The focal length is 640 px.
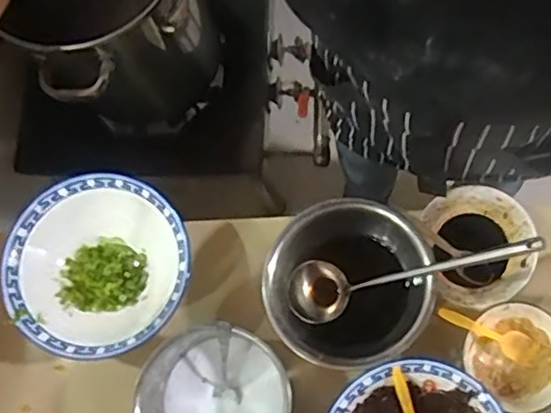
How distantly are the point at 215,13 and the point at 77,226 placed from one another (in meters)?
0.59

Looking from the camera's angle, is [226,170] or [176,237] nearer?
[176,237]

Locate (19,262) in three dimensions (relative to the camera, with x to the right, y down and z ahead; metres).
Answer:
(-0.266, 0.060, 0.714)

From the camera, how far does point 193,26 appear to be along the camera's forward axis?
1.16 meters

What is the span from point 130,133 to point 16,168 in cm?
20.3

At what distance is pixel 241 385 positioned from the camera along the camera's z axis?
692 mm

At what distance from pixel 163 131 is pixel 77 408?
2.063 ft

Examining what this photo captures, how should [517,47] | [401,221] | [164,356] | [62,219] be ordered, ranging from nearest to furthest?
[517,47], [401,221], [164,356], [62,219]

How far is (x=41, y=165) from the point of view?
47.95 inches

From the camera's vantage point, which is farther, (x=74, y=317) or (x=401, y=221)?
(x=74, y=317)

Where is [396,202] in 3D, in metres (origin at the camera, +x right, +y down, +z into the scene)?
(0.251, -0.009, 1.302)

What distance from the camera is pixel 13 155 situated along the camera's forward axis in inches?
47.09

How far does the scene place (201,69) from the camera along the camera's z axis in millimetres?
1191

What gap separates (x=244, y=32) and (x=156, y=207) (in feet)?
1.97

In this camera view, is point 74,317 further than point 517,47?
Yes

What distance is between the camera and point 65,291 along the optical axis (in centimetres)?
73.2

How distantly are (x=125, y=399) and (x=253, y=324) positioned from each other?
6.41 inches

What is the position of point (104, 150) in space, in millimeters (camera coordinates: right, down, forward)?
(-312, -103, 1243)

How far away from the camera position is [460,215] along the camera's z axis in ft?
2.30

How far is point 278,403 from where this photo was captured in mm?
686

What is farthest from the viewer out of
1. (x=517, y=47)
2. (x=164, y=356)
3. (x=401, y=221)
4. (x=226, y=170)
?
(x=226, y=170)

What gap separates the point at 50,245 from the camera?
28.87 inches

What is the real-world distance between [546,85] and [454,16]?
80 millimetres
